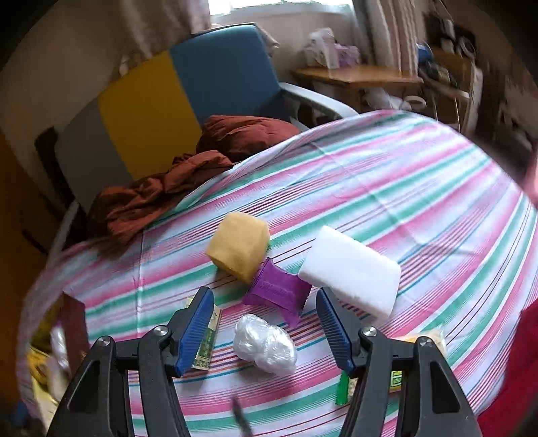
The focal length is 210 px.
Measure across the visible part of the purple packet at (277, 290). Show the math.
Actual span ≈ 5.5 cm
Opposite edges: (253, 279), (304, 304)
Apparent span = √((304 − 253)² + (304 − 279)²) = 57 px
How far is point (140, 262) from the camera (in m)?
0.287
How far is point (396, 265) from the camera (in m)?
0.175
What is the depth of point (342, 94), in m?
0.628
